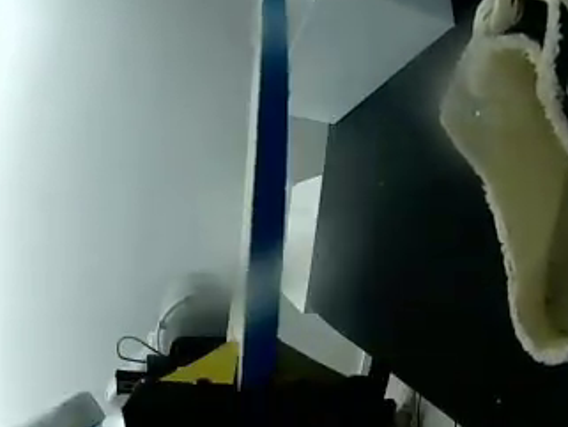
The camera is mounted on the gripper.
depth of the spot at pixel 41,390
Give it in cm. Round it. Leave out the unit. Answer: 138
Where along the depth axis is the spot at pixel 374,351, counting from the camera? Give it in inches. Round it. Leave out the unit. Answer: 16
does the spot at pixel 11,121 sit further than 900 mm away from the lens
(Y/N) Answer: Y
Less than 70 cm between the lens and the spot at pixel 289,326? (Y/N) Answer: N
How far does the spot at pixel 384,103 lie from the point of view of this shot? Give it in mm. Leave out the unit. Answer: 469
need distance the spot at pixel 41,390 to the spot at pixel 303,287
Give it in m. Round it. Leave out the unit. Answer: 1.39
